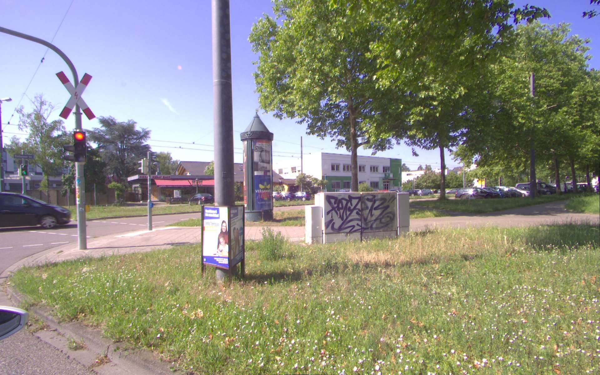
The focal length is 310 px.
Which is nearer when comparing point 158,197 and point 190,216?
point 190,216

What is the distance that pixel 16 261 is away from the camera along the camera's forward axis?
7.06 m

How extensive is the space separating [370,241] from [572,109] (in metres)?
31.9

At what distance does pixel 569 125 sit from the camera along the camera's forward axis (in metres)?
29.4

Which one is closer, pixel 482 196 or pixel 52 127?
pixel 482 196

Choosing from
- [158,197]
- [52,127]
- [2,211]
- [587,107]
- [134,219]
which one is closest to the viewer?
[2,211]

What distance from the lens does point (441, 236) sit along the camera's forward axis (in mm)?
8685

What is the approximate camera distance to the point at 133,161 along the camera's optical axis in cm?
6579

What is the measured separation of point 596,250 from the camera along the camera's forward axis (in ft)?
21.2

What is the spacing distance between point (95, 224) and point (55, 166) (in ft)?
106

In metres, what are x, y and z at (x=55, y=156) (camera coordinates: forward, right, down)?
(39.07, -31.18, -4.47)

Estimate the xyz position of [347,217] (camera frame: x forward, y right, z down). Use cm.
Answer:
(866, 134, 67)

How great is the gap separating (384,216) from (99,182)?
42.3 meters

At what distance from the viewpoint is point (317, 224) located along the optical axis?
857cm

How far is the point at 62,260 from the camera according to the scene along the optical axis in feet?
23.3

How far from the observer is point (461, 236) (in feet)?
29.5

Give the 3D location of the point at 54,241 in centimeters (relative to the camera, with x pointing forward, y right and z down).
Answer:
(1002, -802, 152)

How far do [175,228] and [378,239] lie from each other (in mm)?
9134

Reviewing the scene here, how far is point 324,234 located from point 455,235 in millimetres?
3649

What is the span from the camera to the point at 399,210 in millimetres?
9128

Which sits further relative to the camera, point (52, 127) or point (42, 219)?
point (52, 127)

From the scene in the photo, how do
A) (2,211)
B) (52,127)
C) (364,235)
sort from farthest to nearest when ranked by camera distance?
(52,127) > (2,211) > (364,235)

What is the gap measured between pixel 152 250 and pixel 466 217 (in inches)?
587
